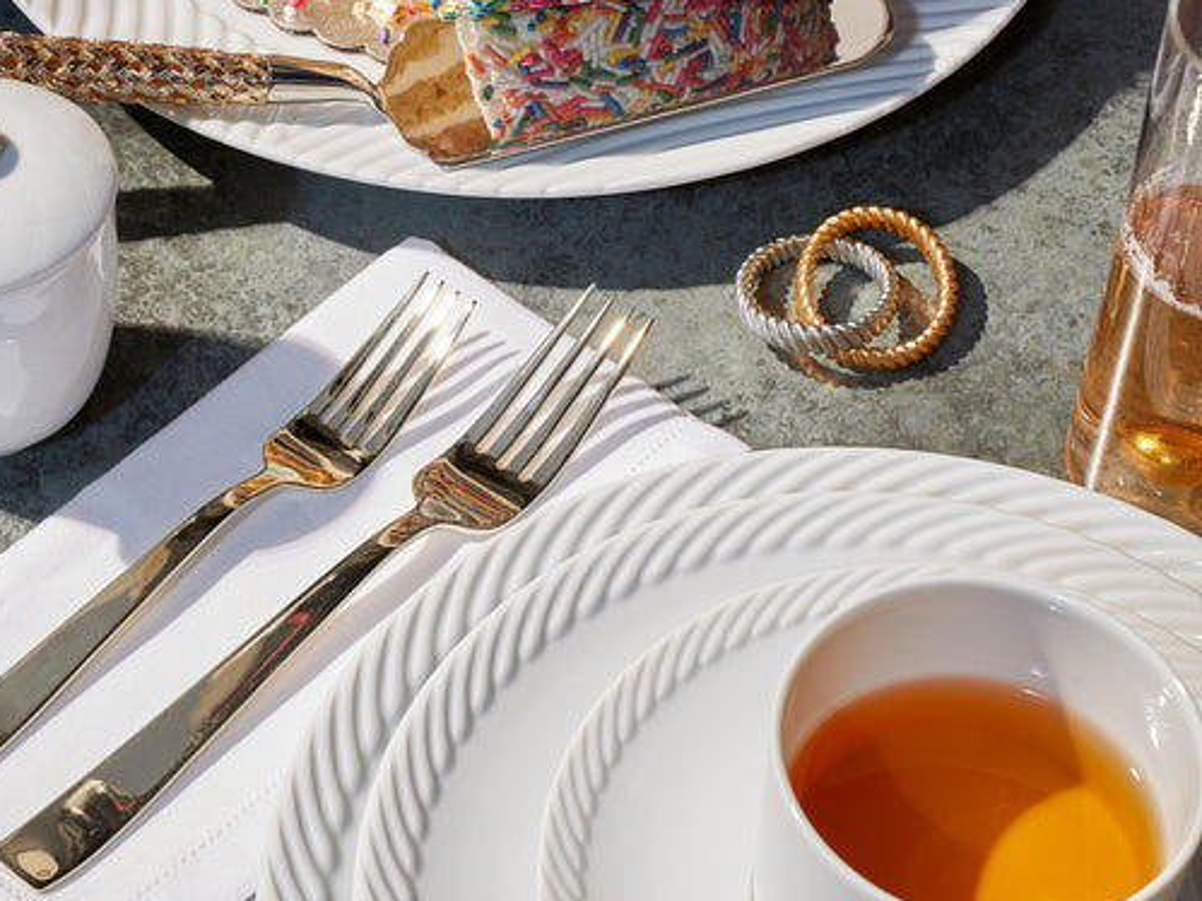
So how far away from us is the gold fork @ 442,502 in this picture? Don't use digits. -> Seventy-two centimetres.
